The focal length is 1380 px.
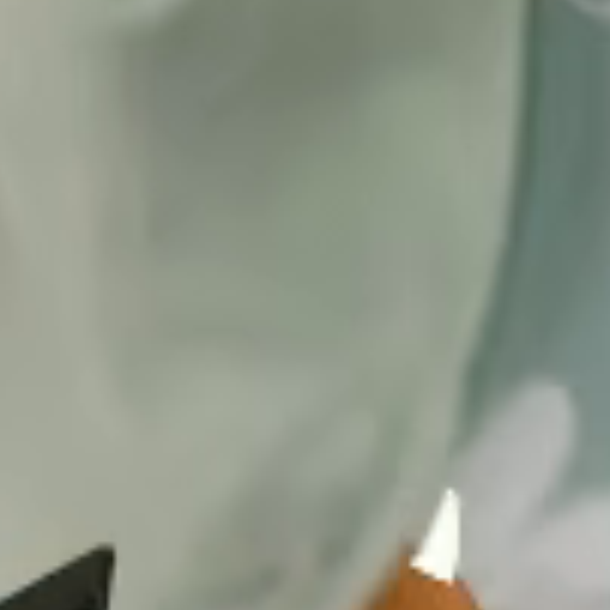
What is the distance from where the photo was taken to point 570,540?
215 millimetres

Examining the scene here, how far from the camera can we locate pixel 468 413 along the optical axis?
0.22 m

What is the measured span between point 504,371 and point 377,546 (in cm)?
4.2

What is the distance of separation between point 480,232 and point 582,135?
2.3cm

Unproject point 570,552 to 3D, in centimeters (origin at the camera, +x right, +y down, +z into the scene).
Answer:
(4.2, 3.9, 21.6)

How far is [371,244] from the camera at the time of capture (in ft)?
0.71

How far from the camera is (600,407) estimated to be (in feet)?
0.67

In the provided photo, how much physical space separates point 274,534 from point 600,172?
0.287 feet

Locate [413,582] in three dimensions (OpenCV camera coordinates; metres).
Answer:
(0.019, 0.048, 0.236)

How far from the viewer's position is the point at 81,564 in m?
0.18

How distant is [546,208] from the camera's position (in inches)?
7.98

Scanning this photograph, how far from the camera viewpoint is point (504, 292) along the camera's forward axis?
0.690 ft

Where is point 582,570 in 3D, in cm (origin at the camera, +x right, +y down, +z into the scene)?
(4.4, 4.2, 21.5)

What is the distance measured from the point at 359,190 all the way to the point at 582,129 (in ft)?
0.12

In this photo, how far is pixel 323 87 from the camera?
212mm

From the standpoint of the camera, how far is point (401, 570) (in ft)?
0.78
